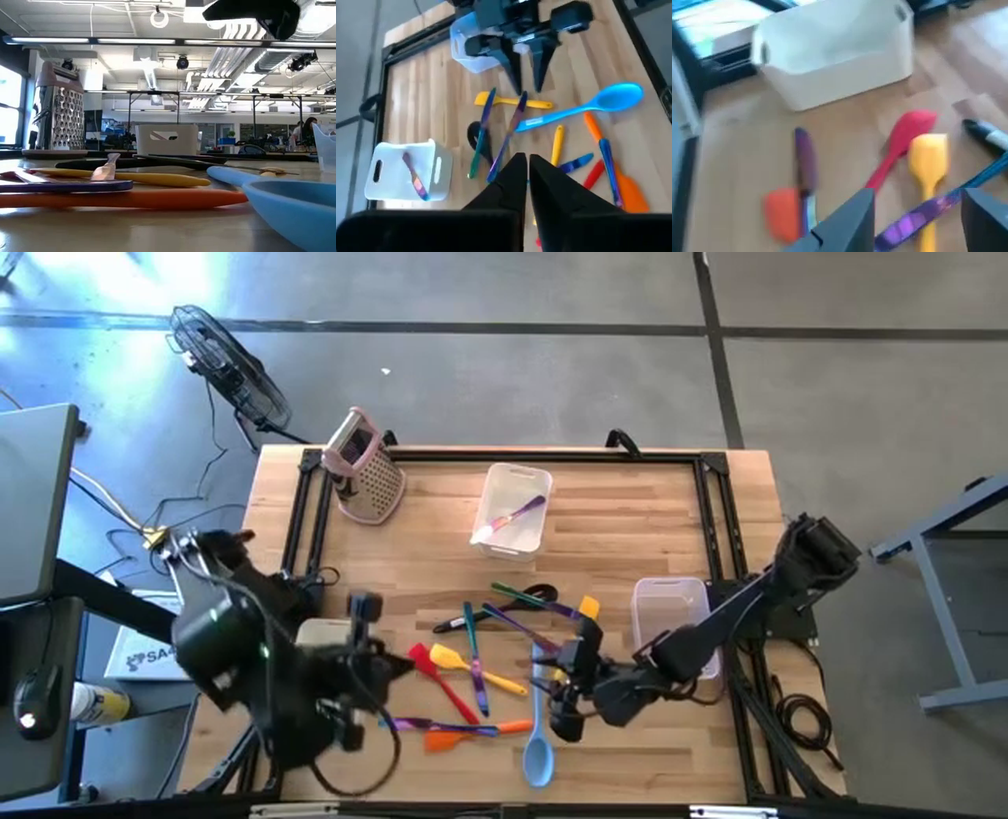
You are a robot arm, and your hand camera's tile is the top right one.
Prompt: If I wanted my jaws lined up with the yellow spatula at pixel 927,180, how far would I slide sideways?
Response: right: 2.4 centimetres

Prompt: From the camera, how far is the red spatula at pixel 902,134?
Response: approximately 37.0 centimetres

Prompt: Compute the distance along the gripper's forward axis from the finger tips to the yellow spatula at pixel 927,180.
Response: approximately 19.3 centimetres

